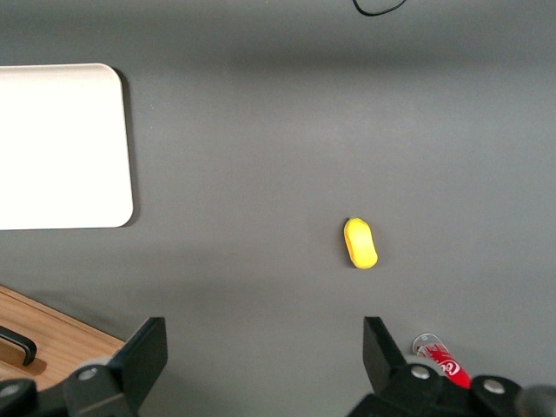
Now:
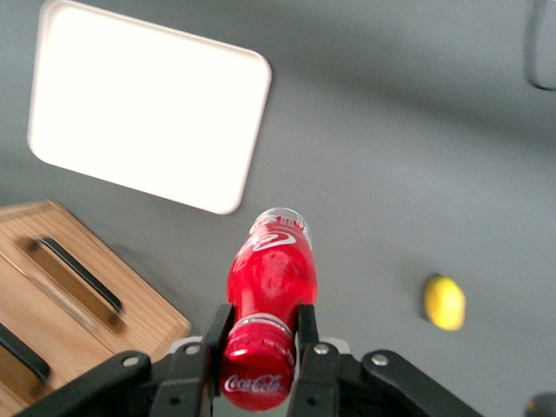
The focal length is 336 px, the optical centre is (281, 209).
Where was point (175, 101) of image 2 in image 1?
[44, 134]
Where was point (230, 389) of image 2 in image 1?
moved
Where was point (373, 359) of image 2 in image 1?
on the gripper
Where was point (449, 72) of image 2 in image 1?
[285, 26]
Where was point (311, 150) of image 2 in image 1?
[185, 139]
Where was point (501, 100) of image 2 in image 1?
[341, 36]
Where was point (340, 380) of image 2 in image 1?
on the gripper
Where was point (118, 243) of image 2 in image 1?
[36, 289]
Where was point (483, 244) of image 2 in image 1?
[379, 175]
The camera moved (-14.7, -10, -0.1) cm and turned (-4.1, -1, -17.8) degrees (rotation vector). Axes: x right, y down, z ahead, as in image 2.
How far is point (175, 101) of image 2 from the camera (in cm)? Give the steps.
Same point in image 1: (44, 134)
Lens distortion: small
With the camera's turn undone = (44, 134) rotated by (4.1, 1, 17.8) degrees = (85, 40)
Parallax in x = 85 - 175 = -90 px
Pixels from centre = 85 - 281 = -196 px
Depth = (focal length · move right - pixels from centre · move ahead) / parallax = (336 · (-14.7) - (-196) · (-0.1)) / (-90) = (-4939.2 - 19.6) / (-90) = -4958.8 / (-90) = 55.1 cm
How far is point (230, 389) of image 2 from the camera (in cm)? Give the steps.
Same point in image 1: it moved, so can't triangulate
Depth by eye ≈ 11.5 cm
